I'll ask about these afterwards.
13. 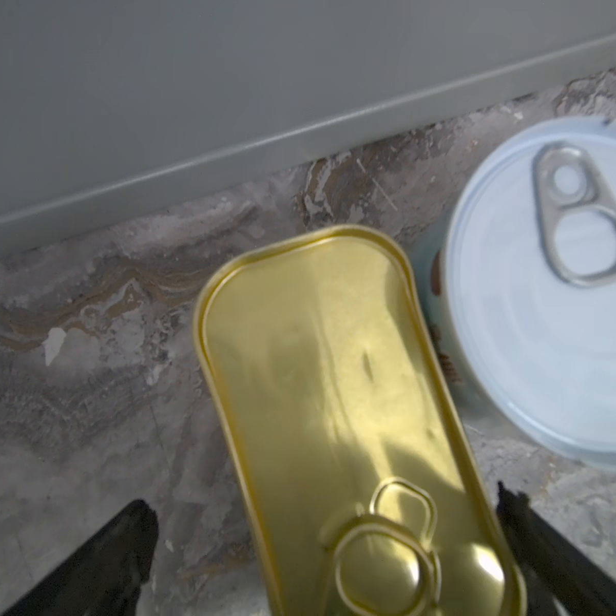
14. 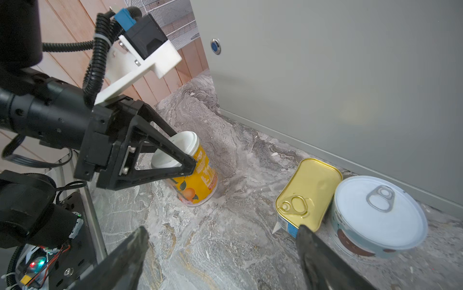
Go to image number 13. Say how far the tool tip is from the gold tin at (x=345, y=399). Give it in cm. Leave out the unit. 3.4
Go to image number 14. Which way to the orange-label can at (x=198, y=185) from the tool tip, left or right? left
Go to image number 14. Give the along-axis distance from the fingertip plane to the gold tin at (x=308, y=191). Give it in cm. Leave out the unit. 10.4
